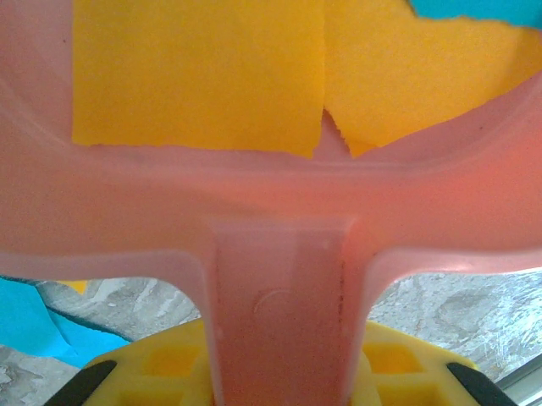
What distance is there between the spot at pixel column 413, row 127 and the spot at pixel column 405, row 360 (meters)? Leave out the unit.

0.052

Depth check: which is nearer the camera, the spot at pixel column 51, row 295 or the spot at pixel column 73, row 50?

spot at pixel column 73, row 50

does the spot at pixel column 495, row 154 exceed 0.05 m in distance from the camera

Yes

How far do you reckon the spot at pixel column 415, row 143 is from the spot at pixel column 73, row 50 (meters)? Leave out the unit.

0.078

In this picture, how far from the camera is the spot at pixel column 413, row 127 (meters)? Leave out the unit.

0.077

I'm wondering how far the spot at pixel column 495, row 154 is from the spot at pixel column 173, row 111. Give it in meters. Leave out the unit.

0.074

